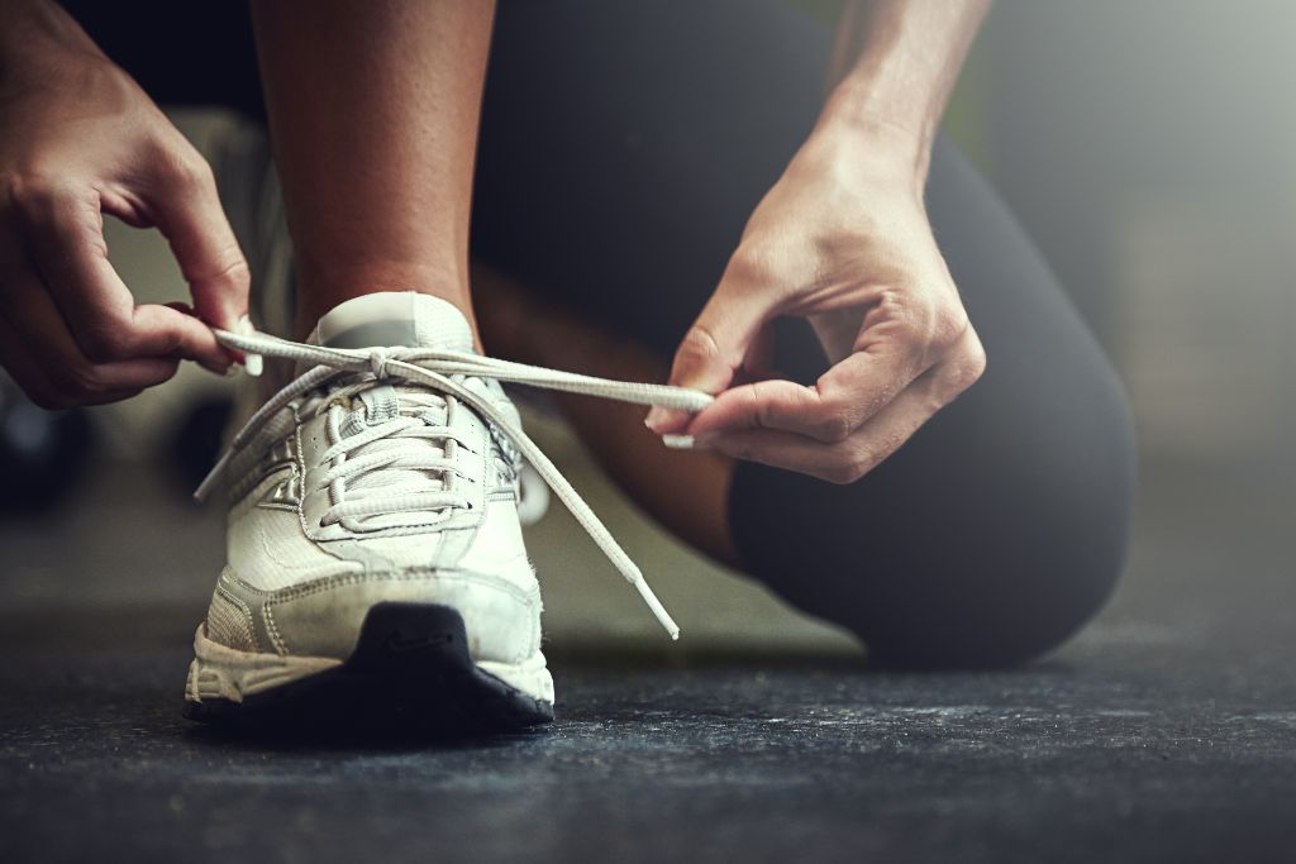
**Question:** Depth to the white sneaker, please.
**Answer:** 59.7 cm

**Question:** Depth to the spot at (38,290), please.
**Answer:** 62.8 cm

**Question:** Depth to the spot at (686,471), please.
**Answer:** 83.9 cm

